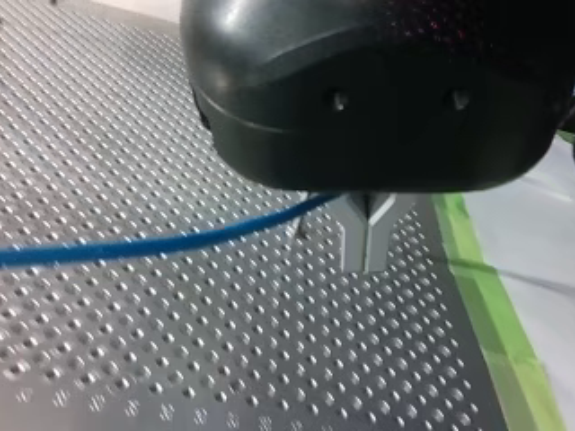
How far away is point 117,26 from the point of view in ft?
2.590

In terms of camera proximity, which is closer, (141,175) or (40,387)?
(40,387)

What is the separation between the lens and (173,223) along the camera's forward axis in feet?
1.549

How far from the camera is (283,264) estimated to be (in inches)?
18.20

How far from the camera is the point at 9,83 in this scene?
0.591m

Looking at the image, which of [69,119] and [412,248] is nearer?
[412,248]

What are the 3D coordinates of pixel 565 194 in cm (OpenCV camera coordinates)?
(38.3, -2.9, 73.4)

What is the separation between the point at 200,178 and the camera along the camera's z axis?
0.536 m

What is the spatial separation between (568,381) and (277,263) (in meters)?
0.257

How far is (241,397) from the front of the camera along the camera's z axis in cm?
34.8

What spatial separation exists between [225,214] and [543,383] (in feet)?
0.992

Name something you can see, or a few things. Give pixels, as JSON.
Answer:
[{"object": "blue cable", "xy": [117, 246]}]

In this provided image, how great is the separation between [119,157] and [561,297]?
451 mm

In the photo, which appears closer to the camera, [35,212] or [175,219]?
[35,212]

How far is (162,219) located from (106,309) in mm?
111

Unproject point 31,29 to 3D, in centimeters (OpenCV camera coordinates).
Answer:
(-31.6, -23.0, 70.8)

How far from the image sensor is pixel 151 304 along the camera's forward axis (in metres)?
0.393

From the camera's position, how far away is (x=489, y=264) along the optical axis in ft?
1.760
